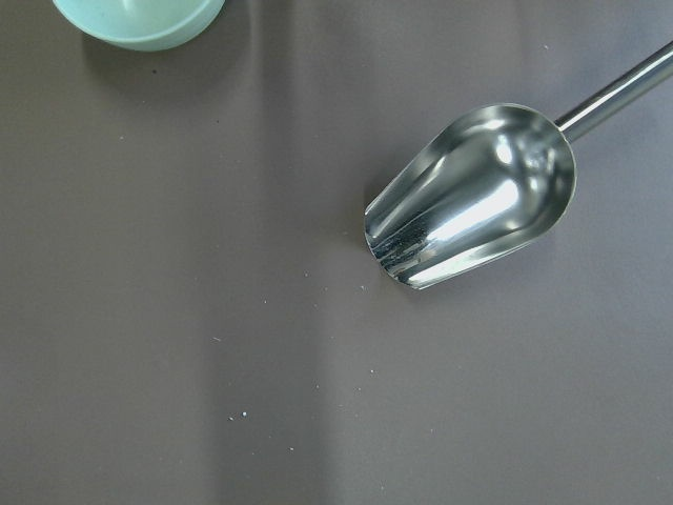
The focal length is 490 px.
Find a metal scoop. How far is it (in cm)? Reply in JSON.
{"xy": [473, 196], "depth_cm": 33.6}
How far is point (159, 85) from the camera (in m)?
0.381
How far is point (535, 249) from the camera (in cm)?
35.8
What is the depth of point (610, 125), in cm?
35.6
